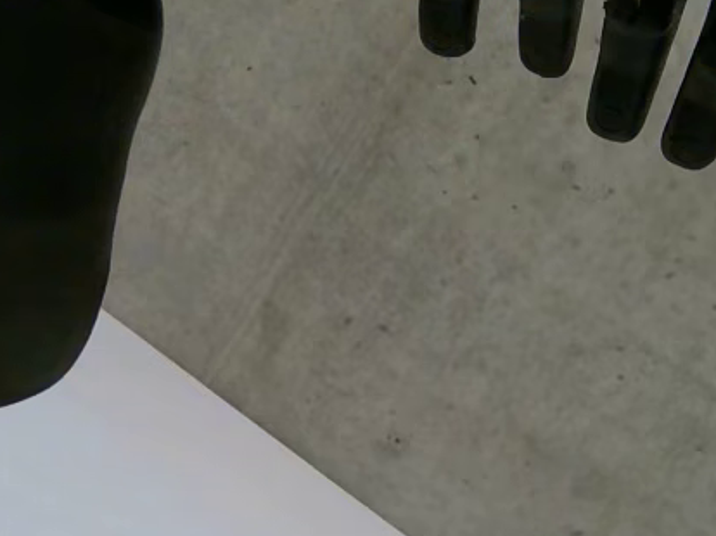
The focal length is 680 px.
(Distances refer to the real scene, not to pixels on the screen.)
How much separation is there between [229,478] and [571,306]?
358 mm

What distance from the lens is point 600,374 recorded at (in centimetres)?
63.6

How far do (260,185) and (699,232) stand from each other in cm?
44.3

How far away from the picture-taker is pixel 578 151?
64.2 cm

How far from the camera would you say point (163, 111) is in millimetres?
777

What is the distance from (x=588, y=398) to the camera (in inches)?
25.19

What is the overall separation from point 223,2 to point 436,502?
572 mm

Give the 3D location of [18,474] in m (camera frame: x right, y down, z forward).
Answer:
(-0.233, 0.143, 0.480)

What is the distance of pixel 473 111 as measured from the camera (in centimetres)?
67.3

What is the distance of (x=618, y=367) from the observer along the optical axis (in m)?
0.631

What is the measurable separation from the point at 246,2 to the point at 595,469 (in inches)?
23.59

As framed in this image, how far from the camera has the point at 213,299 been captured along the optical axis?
29.98 inches

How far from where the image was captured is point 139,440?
596 millimetres

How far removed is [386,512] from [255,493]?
6.17 inches

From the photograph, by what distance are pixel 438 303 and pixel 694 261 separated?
0.247 meters

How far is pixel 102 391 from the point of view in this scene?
637mm

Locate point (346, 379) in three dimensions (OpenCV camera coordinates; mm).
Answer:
(-11, 118, 715)

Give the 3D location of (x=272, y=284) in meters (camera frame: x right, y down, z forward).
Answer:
(-0.090, 0.018, 0.740)
